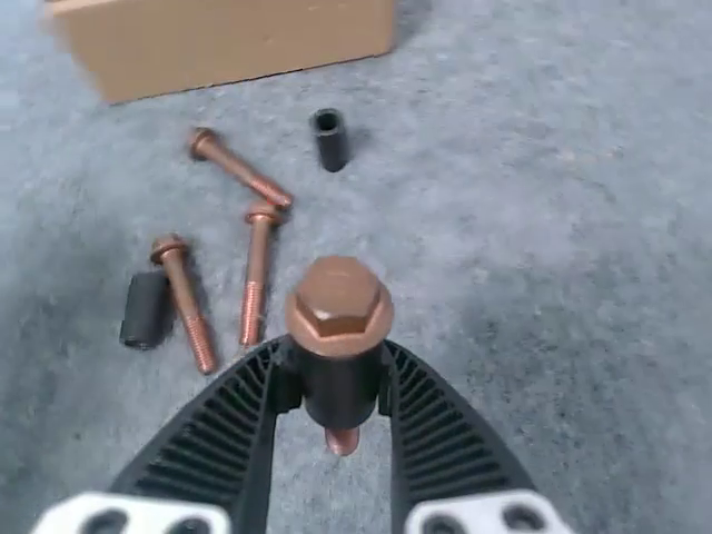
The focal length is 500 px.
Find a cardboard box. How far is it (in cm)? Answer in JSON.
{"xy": [139, 49], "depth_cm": 28.6}
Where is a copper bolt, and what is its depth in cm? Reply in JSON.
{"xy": [169, 249], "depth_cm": 25.6}
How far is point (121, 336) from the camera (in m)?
0.238
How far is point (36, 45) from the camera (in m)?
0.351
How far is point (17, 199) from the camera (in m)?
0.294
